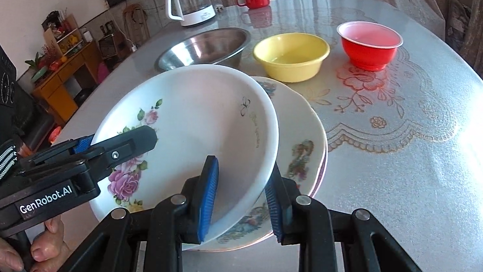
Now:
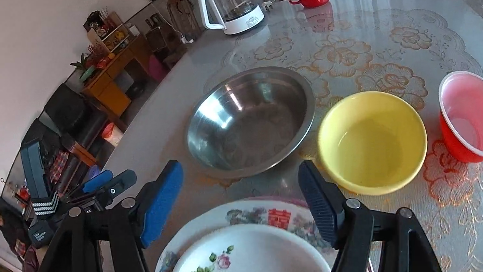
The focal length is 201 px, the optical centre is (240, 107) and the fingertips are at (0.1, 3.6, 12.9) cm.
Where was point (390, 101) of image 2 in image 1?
[305, 37]
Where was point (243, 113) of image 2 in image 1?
[200, 58]
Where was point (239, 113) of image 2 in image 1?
[197, 57]
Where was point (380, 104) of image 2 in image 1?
[299, 40]
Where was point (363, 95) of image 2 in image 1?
[286, 36]
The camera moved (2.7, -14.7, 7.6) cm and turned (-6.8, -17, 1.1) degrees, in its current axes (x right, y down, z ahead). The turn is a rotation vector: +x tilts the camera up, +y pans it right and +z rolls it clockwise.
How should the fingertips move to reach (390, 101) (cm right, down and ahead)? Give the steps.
Match in image 1: (305, 37)
Lens distortion: too large to triangulate
Depth by eye ≈ 17.4 cm
Right of the camera ≈ 16.4 cm
Down from the camera ≈ -0.7 cm
From the fingertips = (right, down, depth) - fingertips = (16.4, -0.7, 17.4) - (0.1, 3.6, 12.9) = (16.3, -4.3, 4.5) cm
Between the fingers? no
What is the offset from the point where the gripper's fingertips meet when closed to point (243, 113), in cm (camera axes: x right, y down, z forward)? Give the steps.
Match in image 1: (200, 58)
Lens distortion: small
Without the rotation = (200, 58) rotated by (6.8, 17, -1.1) degrees = (259, 33)
Disparity in y = 33 - 113 = -80 px
Pixels from centre = 33 - 107 = -74 px
Depth = (focal length · move down - pixels from centre · move ahead) / disparity = (201 · (-14.7) - (-74) · 7.6) / (-80) = (-2954.7 - (-562.4)) / (-80) = -2392.3 / (-80) = 29.9 cm
Right of the camera = (x - centre x) · depth / focal length = (243 - 240) · 29.9 / 201 = 0.4 cm
Down from the camera = (y - centre y) · depth / focal length = (113 - 107) · 29.9 / 201 = 0.9 cm
From the fingertips = (right, down, depth) - fingertips = (0.4, 0.9, 29.9) - (0.1, 3.6, 12.9) = (0.3, -2.7, 17.0) cm
Between the fingers? no
